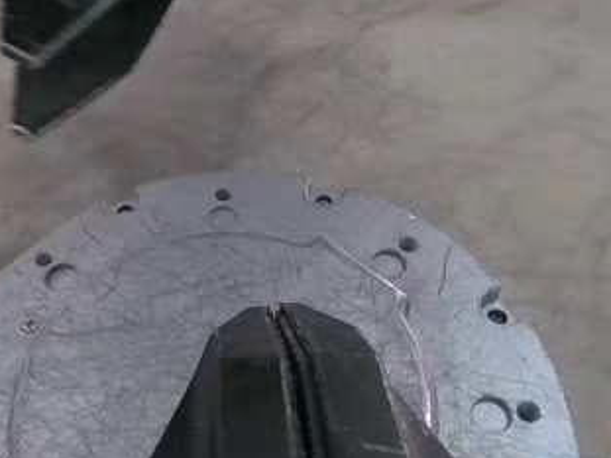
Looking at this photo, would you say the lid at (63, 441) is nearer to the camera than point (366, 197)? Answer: yes
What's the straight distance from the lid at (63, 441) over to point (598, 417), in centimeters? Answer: 8.3 cm
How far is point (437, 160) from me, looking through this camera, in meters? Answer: 0.163 m
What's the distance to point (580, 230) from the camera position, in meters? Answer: 0.152 m
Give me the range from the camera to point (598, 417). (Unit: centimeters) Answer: 12.7 cm
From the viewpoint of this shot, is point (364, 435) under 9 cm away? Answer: yes
